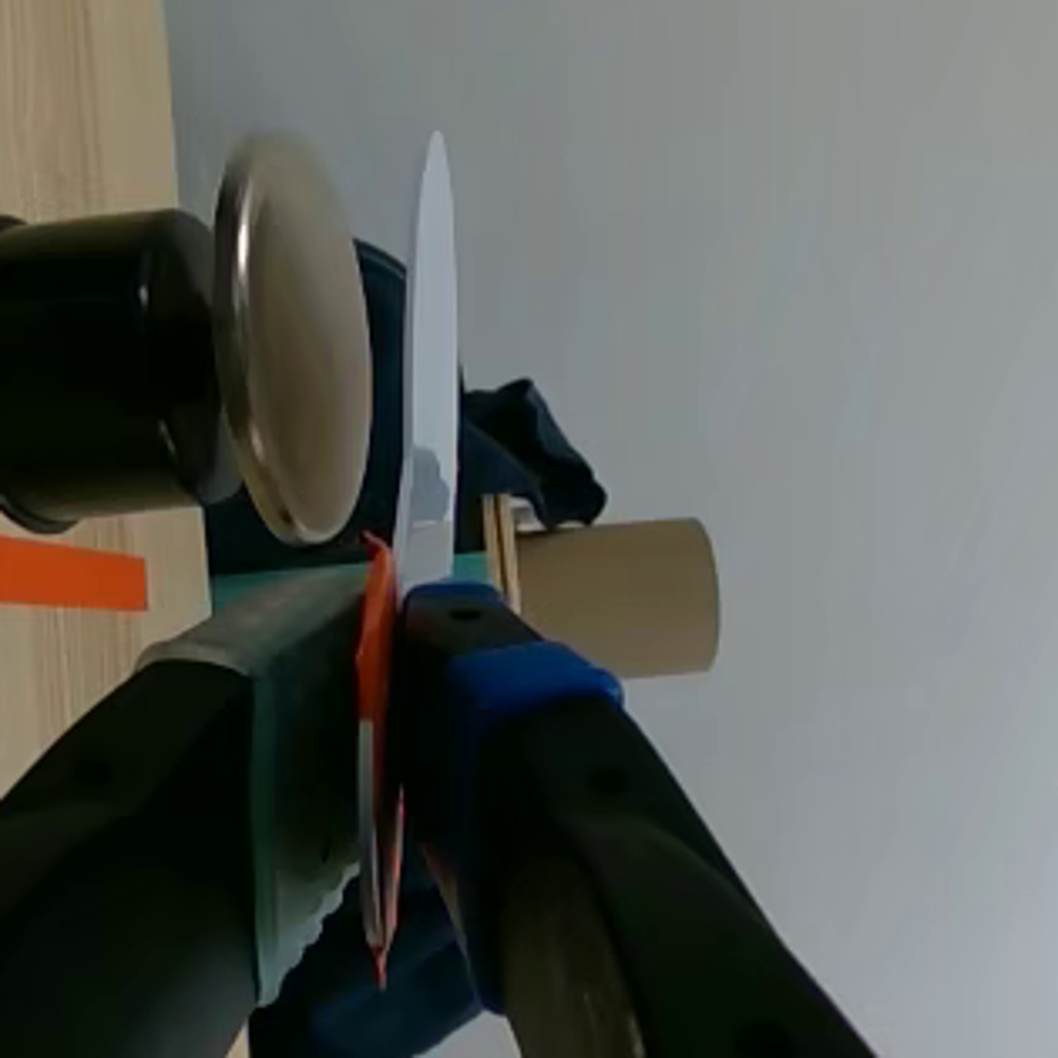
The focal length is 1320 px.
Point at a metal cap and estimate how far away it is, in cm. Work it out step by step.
Location: (287, 334)
Endpoints: (278, 134), (307, 543)
Span in pixels = √((307 − 278)² + (543 − 134)²) = 410 px
True span ≈ 4.7 cm
Distance from the camera = focal length × true span ÷ span in pixels = 1320 × 4.7 ÷ 410 = 15.1 cm
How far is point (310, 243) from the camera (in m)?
0.158
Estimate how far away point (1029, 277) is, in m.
1.020
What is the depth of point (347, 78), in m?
0.959
